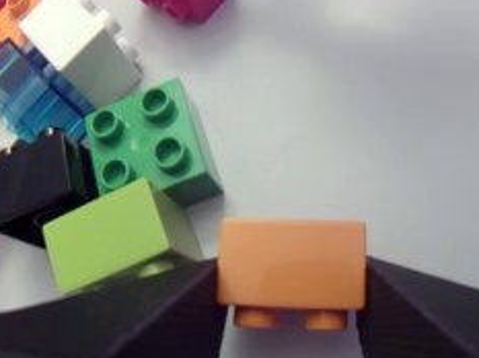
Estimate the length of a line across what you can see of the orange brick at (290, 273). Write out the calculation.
True span ≈ 2.0 cm
Endpoints: (290, 309), (292, 220)
Apparent span = √((292 - 290)² + (309 - 220)²) = 89 px
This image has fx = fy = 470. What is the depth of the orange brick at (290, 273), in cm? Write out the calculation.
Distance from the camera = focal length × true span / apparent span = 470 × 2.0 / 89 = 10.6 cm
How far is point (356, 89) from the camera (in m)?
0.145
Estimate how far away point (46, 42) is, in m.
0.127
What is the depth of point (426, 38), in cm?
15.0
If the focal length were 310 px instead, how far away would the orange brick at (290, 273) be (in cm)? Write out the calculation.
Distance from the camera = focal length × true span / apparent span = 310 × 2.0 / 89 = 7.0 cm
